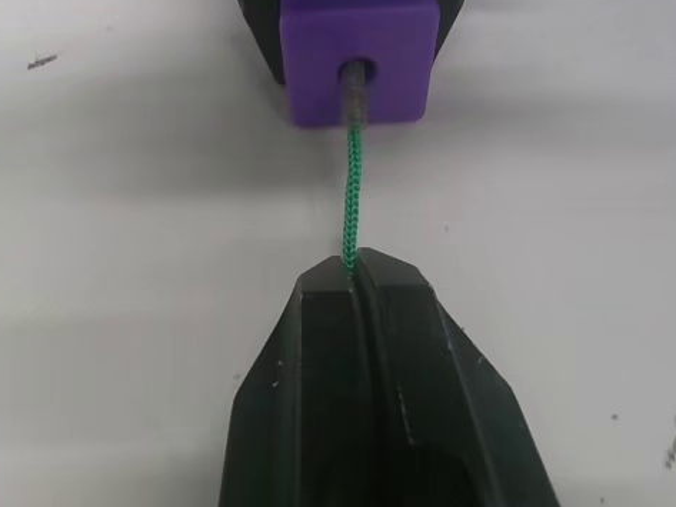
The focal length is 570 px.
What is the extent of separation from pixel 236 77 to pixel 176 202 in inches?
1.43

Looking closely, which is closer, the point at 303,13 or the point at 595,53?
the point at 303,13

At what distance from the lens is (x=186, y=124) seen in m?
0.124

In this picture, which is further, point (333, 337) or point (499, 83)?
point (499, 83)

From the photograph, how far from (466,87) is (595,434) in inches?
3.00

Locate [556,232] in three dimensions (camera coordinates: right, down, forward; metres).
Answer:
(0.042, -0.004, 0.110)

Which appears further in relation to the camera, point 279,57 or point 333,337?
point 279,57

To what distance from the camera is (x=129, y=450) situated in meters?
0.092

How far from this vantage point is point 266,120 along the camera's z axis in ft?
0.407

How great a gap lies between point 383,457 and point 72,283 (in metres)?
0.072

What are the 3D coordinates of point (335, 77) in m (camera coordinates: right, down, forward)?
(-0.001, -0.035, 0.112)

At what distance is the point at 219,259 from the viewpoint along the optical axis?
0.353 feet

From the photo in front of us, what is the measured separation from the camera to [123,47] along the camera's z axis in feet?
0.450

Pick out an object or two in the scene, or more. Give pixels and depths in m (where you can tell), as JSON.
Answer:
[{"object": "lace", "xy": [350, 194]}, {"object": "block", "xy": [359, 26], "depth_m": 0.102}]

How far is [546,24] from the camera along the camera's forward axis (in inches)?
5.48

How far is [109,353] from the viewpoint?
9.9cm

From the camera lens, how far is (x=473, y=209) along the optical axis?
11.3 cm
